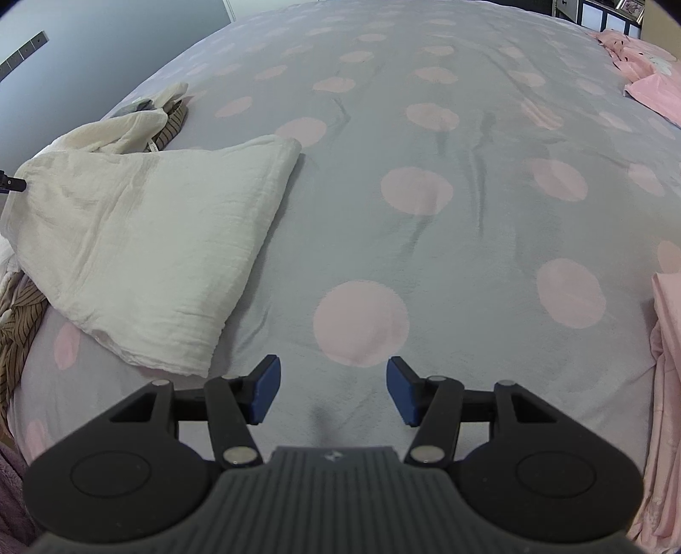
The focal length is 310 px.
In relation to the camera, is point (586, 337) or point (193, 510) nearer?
point (193, 510)

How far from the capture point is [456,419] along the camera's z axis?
69mm

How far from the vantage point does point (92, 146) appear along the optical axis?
1.272ft

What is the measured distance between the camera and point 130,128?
1.287 feet

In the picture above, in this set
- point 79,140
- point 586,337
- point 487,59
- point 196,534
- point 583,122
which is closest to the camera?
point 196,534

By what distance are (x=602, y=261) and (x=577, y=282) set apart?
0.154 feet

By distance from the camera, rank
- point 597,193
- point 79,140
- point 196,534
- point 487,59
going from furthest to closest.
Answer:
point 487,59 → point 79,140 → point 597,193 → point 196,534

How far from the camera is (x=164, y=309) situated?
25.2cm

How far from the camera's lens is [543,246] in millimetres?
245

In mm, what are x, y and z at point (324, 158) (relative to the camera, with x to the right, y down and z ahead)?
(-12, -149, 350)

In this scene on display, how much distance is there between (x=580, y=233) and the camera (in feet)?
0.80

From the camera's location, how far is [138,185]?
1.186 feet

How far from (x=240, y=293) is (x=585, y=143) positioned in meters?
0.47

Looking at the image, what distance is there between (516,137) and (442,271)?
236 millimetres

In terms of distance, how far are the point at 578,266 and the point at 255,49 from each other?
88.6 cm

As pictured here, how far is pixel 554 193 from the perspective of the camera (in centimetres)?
27.1

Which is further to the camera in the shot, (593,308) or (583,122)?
(583,122)

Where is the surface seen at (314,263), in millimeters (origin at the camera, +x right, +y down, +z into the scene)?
(-17, -21, 279)

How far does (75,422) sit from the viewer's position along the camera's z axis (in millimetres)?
240

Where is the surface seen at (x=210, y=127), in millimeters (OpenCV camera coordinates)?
(-205, -262, 450)

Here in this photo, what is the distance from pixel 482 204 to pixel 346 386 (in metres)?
0.21

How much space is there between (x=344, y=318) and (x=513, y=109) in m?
0.39

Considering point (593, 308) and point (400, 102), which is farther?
point (400, 102)
